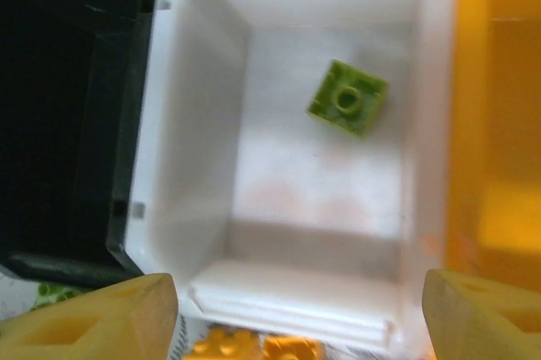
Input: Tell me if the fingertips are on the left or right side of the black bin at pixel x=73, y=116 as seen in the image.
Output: right
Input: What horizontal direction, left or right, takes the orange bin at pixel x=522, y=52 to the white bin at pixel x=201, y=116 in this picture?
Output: left
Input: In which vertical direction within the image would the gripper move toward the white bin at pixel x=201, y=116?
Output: up
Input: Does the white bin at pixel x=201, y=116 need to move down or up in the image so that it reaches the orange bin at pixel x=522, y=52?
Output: up
